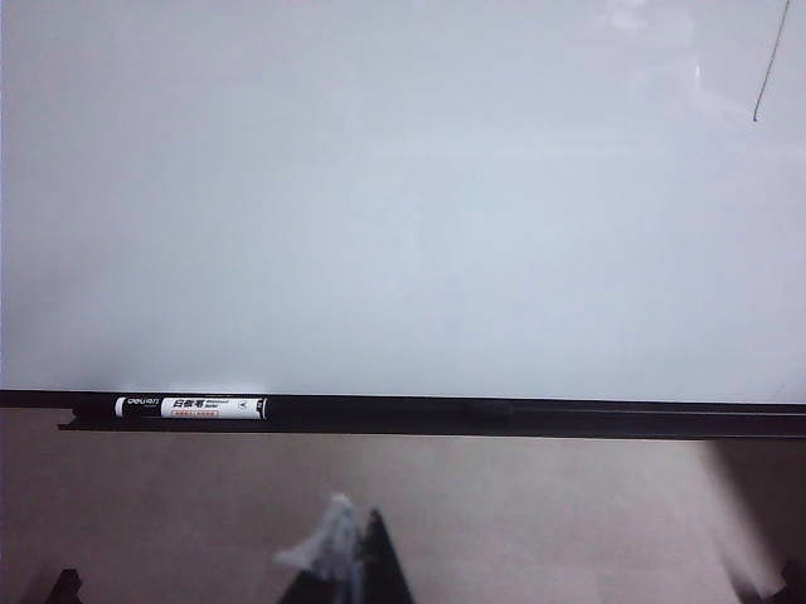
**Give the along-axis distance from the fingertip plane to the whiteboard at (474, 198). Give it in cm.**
29.2 cm.

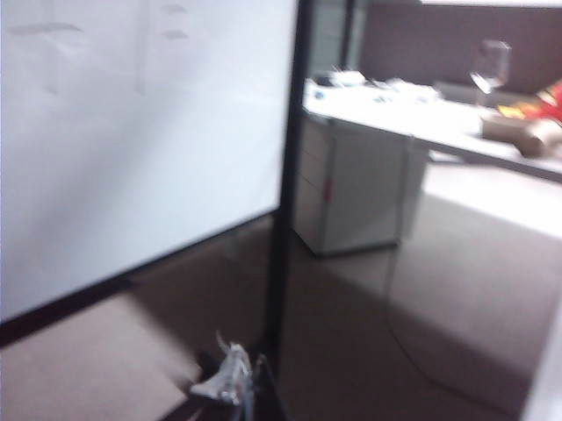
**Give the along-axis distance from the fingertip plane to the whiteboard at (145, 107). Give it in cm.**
41.0 cm.

